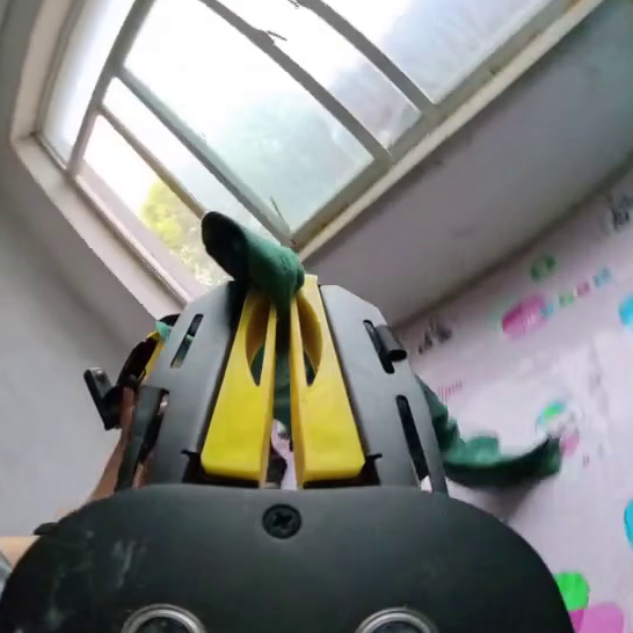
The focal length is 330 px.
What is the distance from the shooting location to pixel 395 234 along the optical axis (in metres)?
1.231

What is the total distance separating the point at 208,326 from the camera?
90 mm

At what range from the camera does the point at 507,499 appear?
57.5 cm

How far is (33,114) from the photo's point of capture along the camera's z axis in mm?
1508

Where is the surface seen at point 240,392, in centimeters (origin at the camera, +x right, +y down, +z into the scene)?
(-1.8, 1.8, 7.6)

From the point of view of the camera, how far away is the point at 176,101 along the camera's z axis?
134.2cm

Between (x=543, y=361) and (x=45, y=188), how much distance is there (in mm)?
2844

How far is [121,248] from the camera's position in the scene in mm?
1964

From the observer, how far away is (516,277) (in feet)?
3.451

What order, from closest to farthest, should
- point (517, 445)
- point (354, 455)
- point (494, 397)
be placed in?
point (354, 455) → point (517, 445) → point (494, 397)

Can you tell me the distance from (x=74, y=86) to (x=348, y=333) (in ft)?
8.206

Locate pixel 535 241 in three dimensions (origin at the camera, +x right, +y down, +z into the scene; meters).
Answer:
(0.840, -0.253, 1.080)

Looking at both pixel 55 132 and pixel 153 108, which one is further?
pixel 55 132

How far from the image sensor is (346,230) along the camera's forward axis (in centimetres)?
126.9

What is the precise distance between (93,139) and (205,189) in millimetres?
987

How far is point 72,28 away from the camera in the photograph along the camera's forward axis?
1.106m

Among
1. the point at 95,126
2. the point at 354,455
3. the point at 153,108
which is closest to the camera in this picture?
the point at 354,455

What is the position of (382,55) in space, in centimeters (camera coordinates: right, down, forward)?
(29.2, -102.1, 102.7)

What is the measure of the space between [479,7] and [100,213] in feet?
8.173

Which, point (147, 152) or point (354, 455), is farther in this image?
point (147, 152)

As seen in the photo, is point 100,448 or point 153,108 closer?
point 153,108

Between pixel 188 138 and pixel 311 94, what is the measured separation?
685 millimetres

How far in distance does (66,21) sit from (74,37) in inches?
5.12
